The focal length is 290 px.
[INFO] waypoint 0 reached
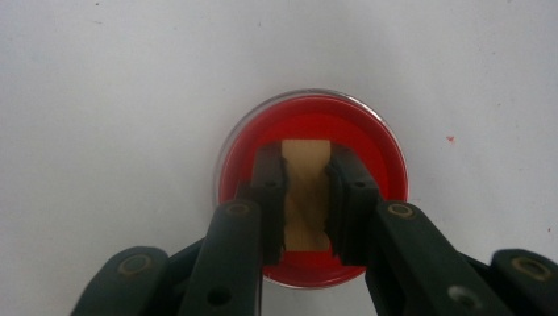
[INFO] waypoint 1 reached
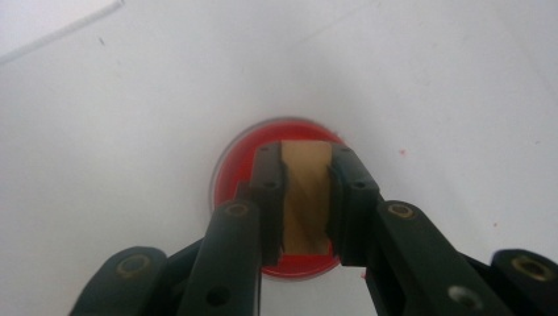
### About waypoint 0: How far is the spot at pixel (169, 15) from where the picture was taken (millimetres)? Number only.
113

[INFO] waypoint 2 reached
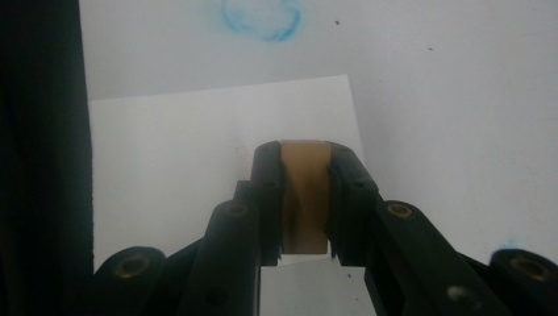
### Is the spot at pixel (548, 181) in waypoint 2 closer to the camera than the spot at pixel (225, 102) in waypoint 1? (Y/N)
N

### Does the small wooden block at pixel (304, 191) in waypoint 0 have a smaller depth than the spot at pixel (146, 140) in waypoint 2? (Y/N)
Y

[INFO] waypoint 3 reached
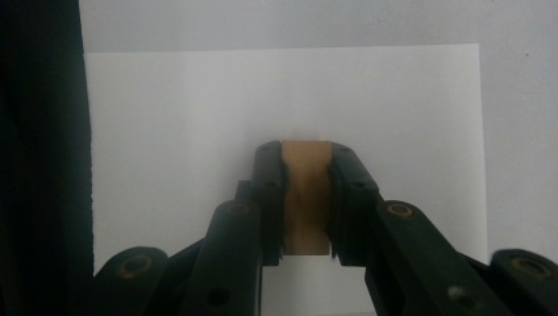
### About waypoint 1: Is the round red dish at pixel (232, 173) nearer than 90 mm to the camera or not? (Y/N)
N

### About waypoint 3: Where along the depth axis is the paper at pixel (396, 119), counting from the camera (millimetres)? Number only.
110

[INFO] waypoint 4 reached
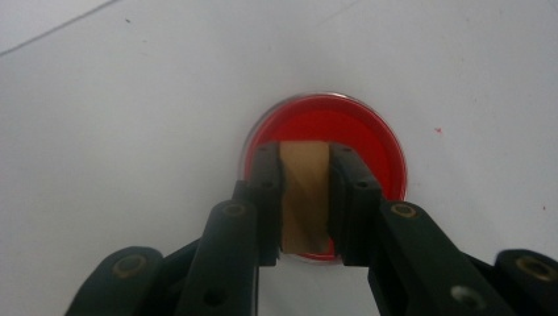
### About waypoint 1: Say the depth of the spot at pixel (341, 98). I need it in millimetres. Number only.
164

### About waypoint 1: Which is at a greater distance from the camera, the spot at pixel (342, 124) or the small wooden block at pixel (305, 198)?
spot at pixel (342, 124)

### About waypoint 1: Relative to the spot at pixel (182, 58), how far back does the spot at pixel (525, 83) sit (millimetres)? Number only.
34

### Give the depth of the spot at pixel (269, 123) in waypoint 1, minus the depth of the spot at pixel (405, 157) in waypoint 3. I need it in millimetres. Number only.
45

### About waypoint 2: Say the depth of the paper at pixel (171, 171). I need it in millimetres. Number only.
156

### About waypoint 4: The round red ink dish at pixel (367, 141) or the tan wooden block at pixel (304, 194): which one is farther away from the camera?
round red ink dish

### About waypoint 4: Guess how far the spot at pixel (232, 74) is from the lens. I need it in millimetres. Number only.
147

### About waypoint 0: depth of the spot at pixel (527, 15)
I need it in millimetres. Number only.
137

